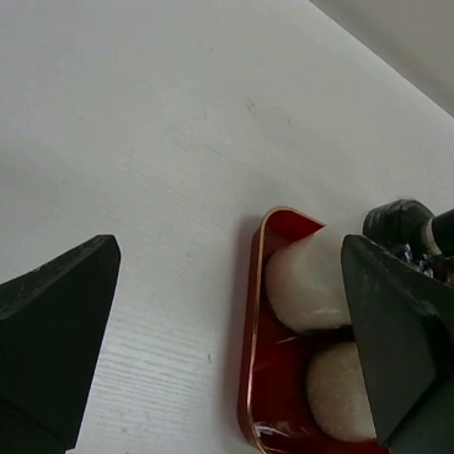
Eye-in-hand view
Measured from the fingertips, the red tray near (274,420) is 0.19 metres away.
